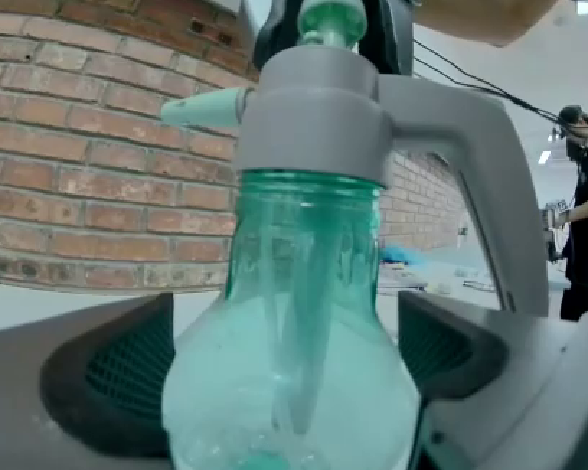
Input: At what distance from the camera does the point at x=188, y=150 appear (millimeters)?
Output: 410 millimeters.
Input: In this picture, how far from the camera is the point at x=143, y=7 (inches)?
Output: 10.0 inches, roughly.
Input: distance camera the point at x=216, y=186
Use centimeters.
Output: Maybe 46.5 centimeters.
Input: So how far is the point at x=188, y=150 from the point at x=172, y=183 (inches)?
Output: Looks like 3.1 inches.
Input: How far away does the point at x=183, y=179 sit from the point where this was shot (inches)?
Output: It's 16.4 inches away.
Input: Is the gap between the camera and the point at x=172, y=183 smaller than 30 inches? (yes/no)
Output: yes
